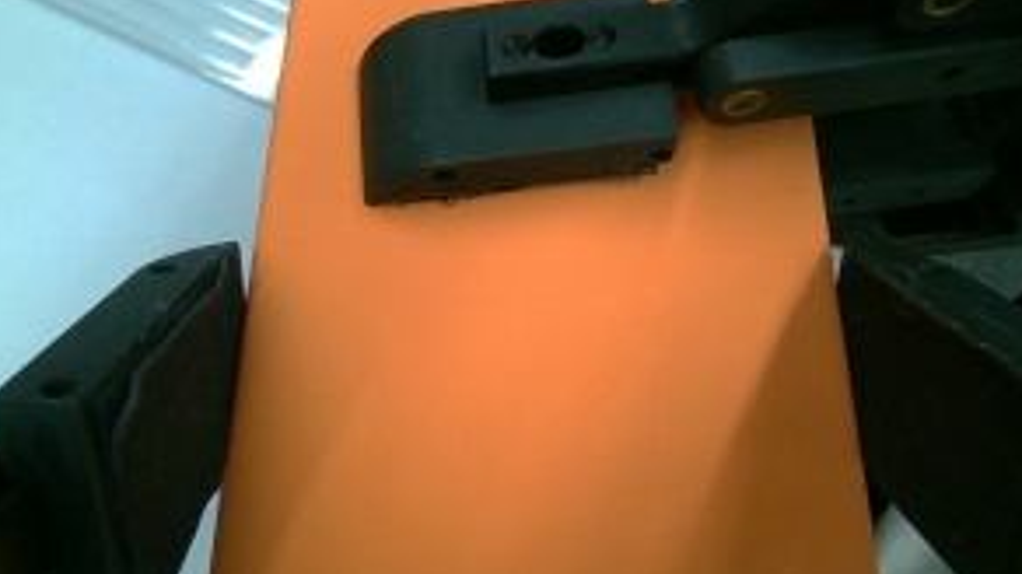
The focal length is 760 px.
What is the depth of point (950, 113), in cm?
12.0
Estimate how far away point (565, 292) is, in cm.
8.8
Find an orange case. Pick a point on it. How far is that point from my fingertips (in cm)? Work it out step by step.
Where the fingertips would meet: at (557, 300), depth ≈ 11.2 cm
Orange case: at (544, 523), depth ≈ 7.9 cm
Ahead = object depth - fingertip depth = 7.9 - 11.2 = -3.3 cm
Right of the fingertips ≈ -0.4 cm
Down from the fingertips ≈ 2.3 cm
Distance = √(ahead² + right² + down²) = √((-3.3)² + (-0.4)² + 2.3²) = 4.0 cm
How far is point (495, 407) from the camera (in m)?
0.083
